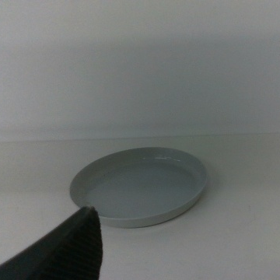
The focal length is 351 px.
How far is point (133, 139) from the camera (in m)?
0.668
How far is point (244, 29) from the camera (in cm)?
58.2
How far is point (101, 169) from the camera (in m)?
0.528
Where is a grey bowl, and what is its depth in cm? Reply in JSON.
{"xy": [141, 187], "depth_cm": 49.3}
